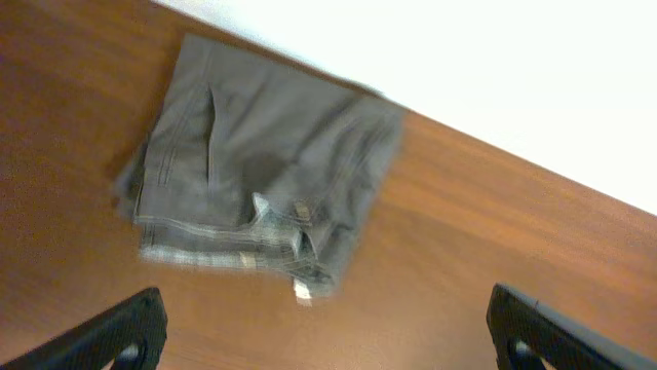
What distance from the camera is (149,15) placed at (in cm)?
45.5

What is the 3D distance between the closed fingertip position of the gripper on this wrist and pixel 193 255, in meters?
0.33

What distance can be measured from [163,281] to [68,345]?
0.37 meters

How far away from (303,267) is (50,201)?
303 mm

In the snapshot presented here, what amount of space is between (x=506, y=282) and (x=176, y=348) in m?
0.46

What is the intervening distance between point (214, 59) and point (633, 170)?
2.002 feet

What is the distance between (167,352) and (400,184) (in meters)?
0.36

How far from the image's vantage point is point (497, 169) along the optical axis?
53.0cm

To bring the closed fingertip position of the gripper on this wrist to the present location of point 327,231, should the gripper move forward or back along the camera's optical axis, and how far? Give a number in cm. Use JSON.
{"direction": "forward", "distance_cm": 31.1}

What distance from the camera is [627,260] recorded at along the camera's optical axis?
55.2 cm

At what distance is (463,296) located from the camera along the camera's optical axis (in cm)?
47.3

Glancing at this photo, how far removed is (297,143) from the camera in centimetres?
42.8

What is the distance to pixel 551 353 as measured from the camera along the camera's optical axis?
0.229ft

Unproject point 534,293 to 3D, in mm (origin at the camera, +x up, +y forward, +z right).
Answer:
(-163, 500, 310)

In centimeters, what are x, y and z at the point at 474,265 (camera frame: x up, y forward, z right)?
(-11.8, 48.7, 21.3)

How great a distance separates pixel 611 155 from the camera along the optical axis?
0.46 metres

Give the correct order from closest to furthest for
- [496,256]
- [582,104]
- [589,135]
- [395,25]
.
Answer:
[395,25] < [582,104] < [589,135] < [496,256]

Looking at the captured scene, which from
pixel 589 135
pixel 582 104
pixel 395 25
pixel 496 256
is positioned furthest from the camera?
pixel 496 256

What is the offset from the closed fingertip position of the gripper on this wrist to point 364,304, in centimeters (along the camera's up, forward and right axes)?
(-12.4, 34.5, 4.7)

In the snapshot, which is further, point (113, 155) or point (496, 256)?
point (496, 256)

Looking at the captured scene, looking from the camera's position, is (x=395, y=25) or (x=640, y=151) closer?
(x=395, y=25)

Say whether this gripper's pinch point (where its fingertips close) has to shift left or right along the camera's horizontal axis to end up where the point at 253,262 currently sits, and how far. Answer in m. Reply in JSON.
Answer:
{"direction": "left", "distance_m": 0.087}

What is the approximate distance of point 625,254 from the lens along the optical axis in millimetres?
553

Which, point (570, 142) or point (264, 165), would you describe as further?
point (570, 142)

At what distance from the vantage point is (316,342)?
1.367 feet

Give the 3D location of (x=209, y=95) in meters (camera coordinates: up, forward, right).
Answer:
(0.112, 0.411, -0.148)

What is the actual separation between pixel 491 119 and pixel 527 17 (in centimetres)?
18.0
